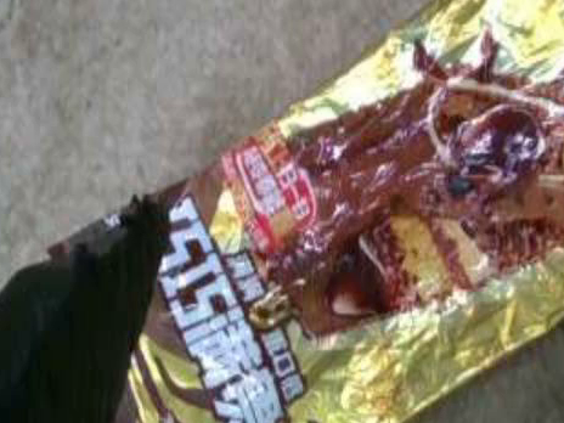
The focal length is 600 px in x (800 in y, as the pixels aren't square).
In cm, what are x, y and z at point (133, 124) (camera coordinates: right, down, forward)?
(-4.6, -2.1, 19.6)

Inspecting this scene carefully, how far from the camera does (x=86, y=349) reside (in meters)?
0.095

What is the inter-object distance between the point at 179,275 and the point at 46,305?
7.5 cm

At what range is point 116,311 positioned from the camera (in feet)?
0.343

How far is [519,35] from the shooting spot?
0.138 meters

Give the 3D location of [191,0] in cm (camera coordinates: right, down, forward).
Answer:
(-2.8, -5.0, 19.5)

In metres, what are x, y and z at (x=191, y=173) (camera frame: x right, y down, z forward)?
(-0.026, -0.009, 0.184)

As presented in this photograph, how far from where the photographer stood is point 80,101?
0.206m

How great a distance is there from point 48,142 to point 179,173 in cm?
5.2

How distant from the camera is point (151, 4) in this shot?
202mm

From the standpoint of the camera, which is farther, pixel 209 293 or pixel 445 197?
pixel 209 293

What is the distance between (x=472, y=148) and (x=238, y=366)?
2.85 inches

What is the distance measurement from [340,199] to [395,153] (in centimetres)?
1.7

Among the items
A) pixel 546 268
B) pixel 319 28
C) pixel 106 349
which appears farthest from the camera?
pixel 319 28

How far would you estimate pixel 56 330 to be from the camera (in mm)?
88

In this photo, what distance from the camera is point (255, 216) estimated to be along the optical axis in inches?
6.41

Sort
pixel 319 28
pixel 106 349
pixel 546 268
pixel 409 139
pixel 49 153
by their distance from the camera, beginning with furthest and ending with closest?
pixel 49 153, pixel 319 28, pixel 409 139, pixel 546 268, pixel 106 349

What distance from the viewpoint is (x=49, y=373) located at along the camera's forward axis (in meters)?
0.086

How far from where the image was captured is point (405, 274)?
14.2cm

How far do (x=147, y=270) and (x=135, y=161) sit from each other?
0.080 meters

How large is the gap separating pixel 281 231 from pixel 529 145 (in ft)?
0.215

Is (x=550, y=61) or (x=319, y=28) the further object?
(x=319, y=28)

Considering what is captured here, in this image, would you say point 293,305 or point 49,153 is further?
point 49,153
